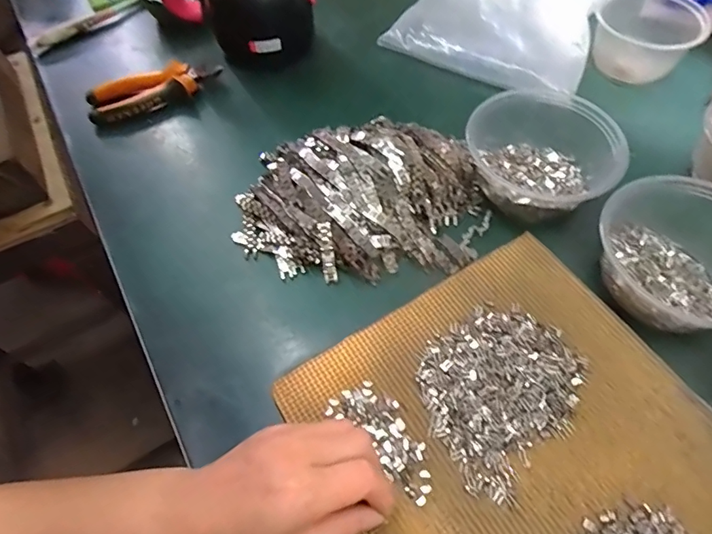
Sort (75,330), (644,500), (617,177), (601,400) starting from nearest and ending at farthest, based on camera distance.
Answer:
(644,500) < (601,400) < (617,177) < (75,330)

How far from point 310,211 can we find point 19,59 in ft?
1.483

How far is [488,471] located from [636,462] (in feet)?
0.342

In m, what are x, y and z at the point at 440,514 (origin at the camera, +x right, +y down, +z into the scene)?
(0.055, 0.162, 0.315)

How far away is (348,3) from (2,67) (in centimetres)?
41.1

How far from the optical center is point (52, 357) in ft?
3.664

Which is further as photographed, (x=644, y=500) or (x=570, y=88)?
(x=570, y=88)

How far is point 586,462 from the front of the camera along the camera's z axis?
0.332 meters

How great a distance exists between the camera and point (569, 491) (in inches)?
12.64

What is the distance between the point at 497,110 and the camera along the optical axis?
453 millimetres

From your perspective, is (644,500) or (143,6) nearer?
(644,500)

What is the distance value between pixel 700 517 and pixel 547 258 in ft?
0.690

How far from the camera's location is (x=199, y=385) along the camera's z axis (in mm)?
374

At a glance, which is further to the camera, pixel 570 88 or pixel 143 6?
pixel 143 6

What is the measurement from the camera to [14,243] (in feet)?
1.539

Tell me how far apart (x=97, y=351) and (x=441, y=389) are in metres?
1.053

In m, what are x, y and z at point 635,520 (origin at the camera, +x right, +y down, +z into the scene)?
(0.179, 0.163, 0.308)

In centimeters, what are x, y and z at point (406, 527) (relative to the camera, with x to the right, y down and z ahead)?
(3.2, 16.8, 31.0)

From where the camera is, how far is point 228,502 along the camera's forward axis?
0.260m

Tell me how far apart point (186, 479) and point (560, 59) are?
0.547m

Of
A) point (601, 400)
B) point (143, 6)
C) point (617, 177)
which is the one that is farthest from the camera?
point (143, 6)

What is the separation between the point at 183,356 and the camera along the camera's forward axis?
386mm

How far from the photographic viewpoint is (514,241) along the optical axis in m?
0.429
